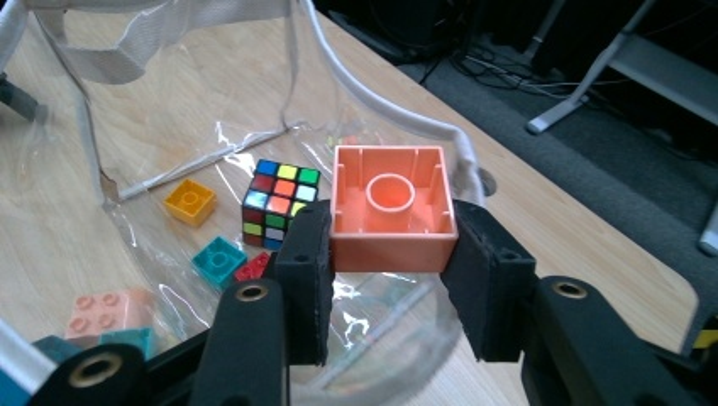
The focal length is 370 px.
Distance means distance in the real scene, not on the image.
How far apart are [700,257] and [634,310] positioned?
1373 millimetres

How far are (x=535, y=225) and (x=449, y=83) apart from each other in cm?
146.4

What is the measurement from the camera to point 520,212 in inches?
16.42

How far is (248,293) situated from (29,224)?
349 mm

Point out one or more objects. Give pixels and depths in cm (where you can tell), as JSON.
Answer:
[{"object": "bag", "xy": [109, 68], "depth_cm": 20.5}, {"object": "orange block", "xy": [392, 207]}, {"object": "colour cube", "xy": [280, 203], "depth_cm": 29.4}, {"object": "teal block", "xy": [219, 259], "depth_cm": 29.8}, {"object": "yellow block", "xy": [188, 202], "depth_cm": 32.9}]

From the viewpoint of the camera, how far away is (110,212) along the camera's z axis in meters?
0.325

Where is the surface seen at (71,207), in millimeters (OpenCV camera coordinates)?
(-252, 3, 322)

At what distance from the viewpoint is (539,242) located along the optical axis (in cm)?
39.5

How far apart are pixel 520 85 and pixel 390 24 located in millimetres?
721

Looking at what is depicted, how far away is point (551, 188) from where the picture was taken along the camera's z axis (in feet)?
1.484

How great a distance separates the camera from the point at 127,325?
25.7cm

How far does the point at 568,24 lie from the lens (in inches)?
68.74

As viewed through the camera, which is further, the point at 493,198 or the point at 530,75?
the point at 530,75

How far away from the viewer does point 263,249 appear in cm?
32.8

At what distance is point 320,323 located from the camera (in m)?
0.075

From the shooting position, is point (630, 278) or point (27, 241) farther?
point (630, 278)

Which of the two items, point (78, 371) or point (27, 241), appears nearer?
point (78, 371)

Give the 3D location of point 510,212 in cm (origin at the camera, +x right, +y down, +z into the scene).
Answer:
(17.3, 0.9, 41.4)
